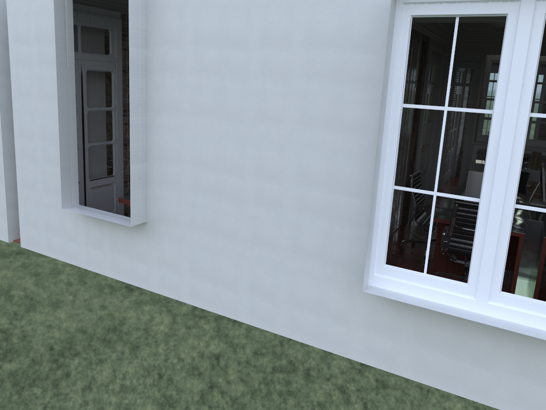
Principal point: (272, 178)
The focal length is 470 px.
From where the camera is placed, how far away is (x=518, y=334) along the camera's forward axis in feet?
9.99

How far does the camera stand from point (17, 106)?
5.20 meters

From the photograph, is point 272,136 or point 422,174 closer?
point 272,136

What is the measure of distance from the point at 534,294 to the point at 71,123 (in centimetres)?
489

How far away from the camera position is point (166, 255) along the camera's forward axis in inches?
175

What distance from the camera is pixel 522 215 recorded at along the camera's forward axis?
527 centimetres

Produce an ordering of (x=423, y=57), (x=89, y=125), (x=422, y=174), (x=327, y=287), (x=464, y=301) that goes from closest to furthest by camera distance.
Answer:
(x=464, y=301), (x=327, y=287), (x=89, y=125), (x=423, y=57), (x=422, y=174)

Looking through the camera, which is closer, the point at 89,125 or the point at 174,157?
the point at 174,157

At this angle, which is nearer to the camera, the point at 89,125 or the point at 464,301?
the point at 464,301

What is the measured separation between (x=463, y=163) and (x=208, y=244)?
18.6ft

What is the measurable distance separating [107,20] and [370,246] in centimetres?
437

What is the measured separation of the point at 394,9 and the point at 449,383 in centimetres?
256

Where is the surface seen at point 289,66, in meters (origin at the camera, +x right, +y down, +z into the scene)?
(0.12, -0.84, 3.54)

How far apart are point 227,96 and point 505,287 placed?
3.68m

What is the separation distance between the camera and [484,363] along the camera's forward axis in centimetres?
318

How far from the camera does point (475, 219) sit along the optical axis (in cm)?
458

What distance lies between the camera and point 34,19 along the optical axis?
4.83 metres

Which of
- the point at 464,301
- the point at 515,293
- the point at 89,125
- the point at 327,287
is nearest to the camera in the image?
the point at 464,301

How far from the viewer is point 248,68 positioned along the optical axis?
371 centimetres

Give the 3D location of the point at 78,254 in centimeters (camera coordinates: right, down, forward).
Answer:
(-210, 81, 508)

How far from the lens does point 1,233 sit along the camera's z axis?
572 centimetres

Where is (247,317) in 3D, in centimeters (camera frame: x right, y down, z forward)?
(-22, 120, 409)

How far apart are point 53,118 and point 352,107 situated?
327 cm
